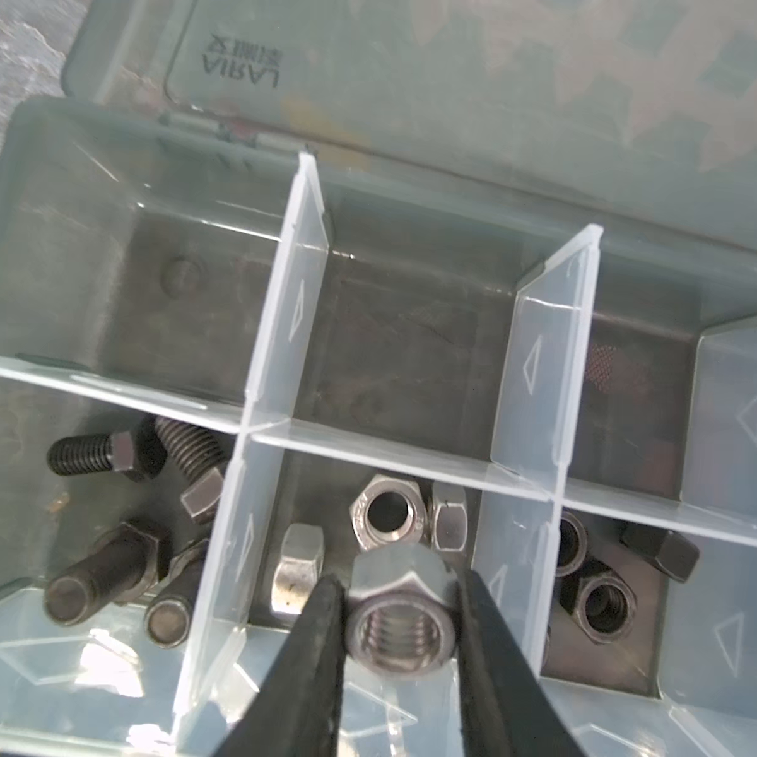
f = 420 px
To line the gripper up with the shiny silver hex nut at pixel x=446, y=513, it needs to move 15 millimetres right.
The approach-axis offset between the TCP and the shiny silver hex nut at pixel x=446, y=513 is 34 millimetres.
